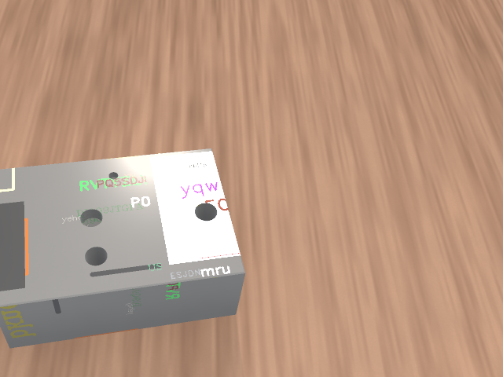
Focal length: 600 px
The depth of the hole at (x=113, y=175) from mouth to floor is 0.003 metres.
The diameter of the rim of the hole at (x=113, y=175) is 0.004 metres.
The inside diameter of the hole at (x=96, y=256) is 0.009 metres.
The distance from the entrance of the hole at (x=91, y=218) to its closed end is 0.006 metres.
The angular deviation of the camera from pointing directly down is 40 deg.
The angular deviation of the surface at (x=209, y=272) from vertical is 89 deg.
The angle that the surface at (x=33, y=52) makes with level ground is 0 deg.
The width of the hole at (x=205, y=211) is 0.010 metres.
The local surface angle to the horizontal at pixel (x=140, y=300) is 90 deg.
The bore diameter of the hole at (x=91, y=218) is 0.009 metres.
